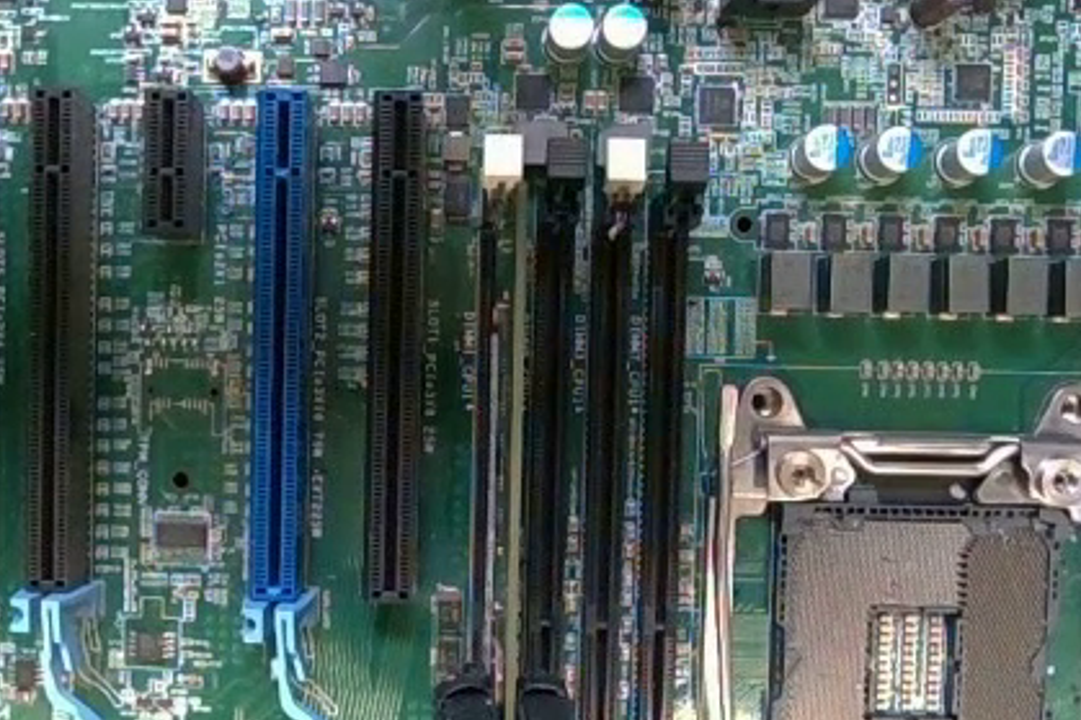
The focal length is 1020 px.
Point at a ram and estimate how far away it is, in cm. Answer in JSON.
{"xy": [491, 445], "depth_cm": 18.7}
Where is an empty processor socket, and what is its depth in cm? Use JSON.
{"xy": [917, 651], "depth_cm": 18.4}
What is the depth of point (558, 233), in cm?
18.1
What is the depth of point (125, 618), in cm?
19.1
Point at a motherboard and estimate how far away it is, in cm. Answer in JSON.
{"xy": [192, 445], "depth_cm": 18.9}
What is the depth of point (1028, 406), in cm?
18.4
